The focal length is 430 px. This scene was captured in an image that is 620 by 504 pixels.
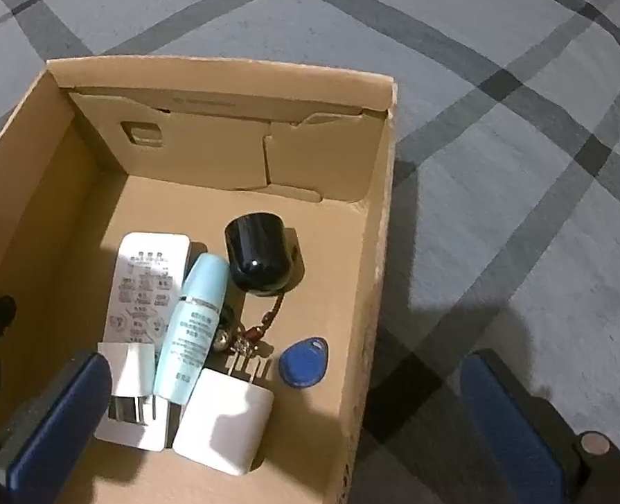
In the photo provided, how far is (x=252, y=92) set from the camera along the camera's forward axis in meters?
0.217

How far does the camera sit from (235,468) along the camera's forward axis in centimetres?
19.7

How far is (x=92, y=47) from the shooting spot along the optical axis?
0.410 m

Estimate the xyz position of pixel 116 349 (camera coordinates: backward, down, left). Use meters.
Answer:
(-0.205, 0.053, 0.101)

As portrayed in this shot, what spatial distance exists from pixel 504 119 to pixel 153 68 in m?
0.301

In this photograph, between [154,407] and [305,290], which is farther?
[305,290]

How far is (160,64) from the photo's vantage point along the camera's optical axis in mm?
209

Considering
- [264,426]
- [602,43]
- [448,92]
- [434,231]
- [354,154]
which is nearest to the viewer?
[264,426]

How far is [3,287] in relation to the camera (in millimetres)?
205

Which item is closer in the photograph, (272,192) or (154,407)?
(154,407)

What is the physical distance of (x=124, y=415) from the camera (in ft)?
0.714

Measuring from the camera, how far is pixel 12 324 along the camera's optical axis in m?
0.220

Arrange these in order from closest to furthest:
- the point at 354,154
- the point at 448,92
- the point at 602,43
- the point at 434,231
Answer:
1. the point at 354,154
2. the point at 434,231
3. the point at 448,92
4. the point at 602,43

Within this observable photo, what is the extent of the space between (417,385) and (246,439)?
10.5 centimetres

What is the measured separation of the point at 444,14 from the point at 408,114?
0.632 ft

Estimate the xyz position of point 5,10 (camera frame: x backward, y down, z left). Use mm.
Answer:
(-479, -387, 492)

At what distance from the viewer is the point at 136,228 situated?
29.1 cm

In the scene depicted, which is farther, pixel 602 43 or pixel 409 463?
pixel 602 43

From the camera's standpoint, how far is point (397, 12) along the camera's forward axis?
16.94 inches

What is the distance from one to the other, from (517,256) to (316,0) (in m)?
0.366

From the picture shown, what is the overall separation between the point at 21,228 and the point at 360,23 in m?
0.386

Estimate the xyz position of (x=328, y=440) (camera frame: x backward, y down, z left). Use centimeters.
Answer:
(-22.7, 10.8, -1.1)

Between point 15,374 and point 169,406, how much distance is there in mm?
116
